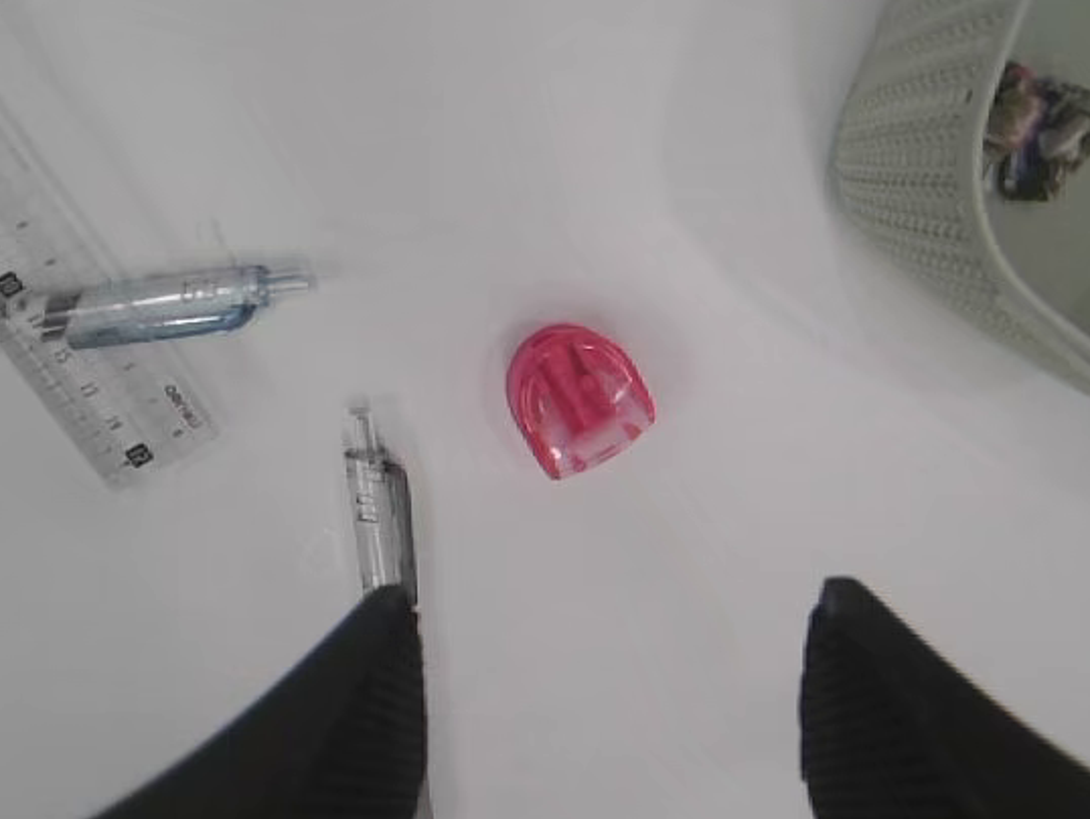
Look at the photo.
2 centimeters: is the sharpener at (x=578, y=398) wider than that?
Yes
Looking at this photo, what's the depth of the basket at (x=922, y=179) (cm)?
22.9
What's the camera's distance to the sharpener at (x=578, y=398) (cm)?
27.7
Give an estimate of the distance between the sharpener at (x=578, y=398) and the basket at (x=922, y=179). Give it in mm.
107
